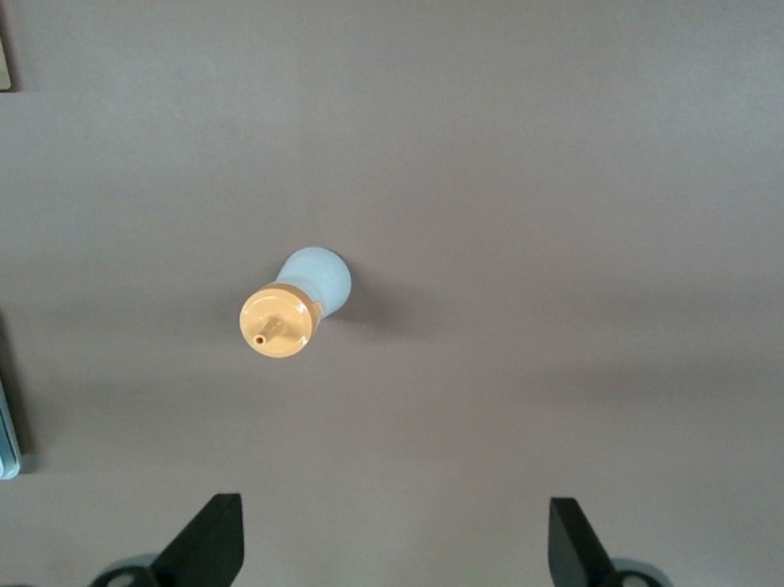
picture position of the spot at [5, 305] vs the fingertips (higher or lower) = higher
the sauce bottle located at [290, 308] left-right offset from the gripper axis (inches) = left: 4
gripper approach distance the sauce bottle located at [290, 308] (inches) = 9
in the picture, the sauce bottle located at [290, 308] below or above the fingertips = above
